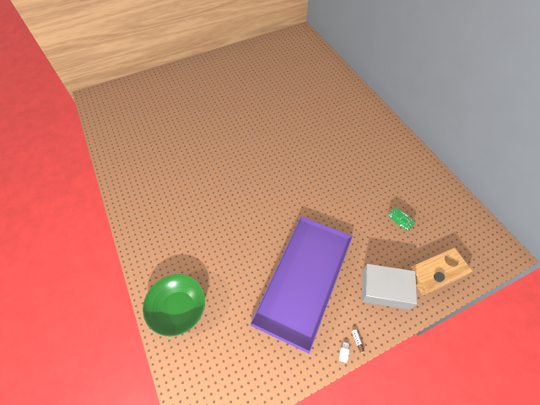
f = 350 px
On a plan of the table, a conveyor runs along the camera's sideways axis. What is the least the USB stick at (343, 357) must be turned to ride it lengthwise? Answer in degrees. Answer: Roughly 74°
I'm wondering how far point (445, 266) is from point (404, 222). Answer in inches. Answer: Roughly 5.2 inches
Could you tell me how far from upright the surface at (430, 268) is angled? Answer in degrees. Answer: Roughly 89°
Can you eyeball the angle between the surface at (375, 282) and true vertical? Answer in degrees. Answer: Roughly 90°
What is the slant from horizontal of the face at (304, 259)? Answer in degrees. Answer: Roughly 0°
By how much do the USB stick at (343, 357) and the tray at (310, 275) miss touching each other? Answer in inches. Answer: Roughly 2.1 inches
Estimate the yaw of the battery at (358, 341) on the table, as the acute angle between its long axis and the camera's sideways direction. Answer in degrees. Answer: Roughly 75°
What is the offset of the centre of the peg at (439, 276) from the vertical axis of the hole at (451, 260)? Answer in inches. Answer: Roughly 2.3 inches
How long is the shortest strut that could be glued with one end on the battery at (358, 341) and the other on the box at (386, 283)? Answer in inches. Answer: Roughly 2.5 inches
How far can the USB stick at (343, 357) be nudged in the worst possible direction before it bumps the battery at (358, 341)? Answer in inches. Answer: Roughly 0.6 inches
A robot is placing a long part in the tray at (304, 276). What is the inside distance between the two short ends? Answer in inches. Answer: Roughly 10.9 inches
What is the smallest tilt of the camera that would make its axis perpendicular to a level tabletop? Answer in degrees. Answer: Roughly 32°
